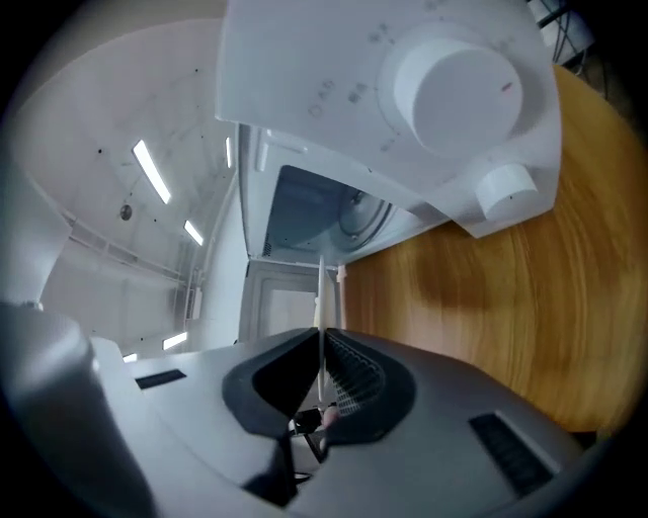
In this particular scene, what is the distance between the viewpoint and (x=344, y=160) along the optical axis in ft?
0.32

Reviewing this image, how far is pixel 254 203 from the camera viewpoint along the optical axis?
14.9 centimetres

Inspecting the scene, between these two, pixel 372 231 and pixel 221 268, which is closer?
pixel 372 231

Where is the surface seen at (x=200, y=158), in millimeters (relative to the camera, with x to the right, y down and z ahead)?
(-3486, -2752, 3153)

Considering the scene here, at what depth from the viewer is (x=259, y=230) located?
0.21 metres

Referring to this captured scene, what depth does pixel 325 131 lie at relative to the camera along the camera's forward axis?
2.44 inches

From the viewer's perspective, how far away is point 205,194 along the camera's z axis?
4.05 metres

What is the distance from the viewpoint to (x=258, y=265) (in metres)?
0.34

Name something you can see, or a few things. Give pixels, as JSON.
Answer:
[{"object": "microwave", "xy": [406, 82]}, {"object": "plate", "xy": [321, 288]}]

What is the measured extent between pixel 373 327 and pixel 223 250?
18.223 ft

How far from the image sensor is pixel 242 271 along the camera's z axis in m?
4.83

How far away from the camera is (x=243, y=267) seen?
4851 millimetres

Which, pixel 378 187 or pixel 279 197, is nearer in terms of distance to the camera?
pixel 378 187

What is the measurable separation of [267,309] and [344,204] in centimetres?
31.3

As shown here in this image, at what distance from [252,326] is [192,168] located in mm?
5009

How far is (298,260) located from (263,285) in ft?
0.35

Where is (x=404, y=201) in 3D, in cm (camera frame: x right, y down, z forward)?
(8.1, -5.5, 14.0)

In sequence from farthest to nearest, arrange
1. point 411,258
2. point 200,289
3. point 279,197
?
1. point 200,289
2. point 279,197
3. point 411,258
